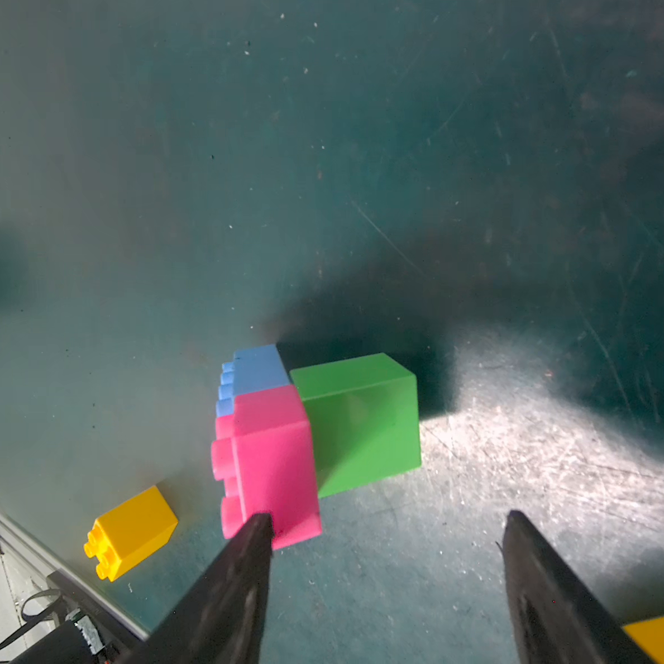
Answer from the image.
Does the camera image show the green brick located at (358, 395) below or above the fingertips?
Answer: In the camera image, the green brick located at (358, 395) is above the fingertips.
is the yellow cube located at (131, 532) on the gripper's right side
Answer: Nope
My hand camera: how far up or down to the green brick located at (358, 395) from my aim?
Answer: Should be 14 mm up.
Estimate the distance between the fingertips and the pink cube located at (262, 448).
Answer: About 36 mm.
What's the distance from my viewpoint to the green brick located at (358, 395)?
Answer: It's roughly 121 mm from the lens.
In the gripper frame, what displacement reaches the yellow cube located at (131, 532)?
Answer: Shift 168 mm left, 144 mm down and 104 mm forward.
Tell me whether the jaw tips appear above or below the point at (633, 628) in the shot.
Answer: The jaw tips appear above the point at (633, 628) in the shot.
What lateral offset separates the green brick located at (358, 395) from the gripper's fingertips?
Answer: It's 7 mm left.
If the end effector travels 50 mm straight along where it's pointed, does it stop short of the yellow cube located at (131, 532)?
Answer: Yep
